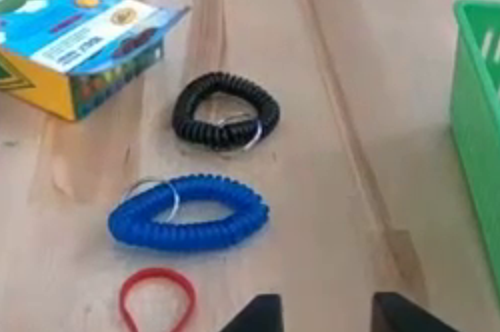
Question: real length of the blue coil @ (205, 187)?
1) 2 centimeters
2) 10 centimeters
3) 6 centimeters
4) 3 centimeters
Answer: 3

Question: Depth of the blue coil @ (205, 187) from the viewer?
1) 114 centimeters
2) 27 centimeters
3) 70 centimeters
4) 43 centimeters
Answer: 2

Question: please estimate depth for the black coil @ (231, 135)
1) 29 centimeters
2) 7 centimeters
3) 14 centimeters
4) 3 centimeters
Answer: 1

